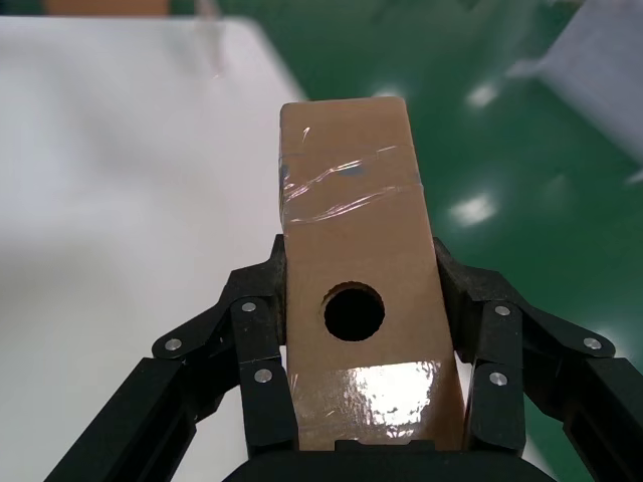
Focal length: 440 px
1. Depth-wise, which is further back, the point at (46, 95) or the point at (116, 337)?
The point at (46, 95).
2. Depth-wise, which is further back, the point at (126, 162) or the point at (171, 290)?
The point at (126, 162).
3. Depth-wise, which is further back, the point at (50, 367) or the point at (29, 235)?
The point at (29, 235).
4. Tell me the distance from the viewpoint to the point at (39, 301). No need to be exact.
53 cm.
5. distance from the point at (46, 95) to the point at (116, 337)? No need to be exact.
47 cm.
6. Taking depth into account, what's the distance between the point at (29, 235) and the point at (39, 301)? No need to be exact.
10 cm.
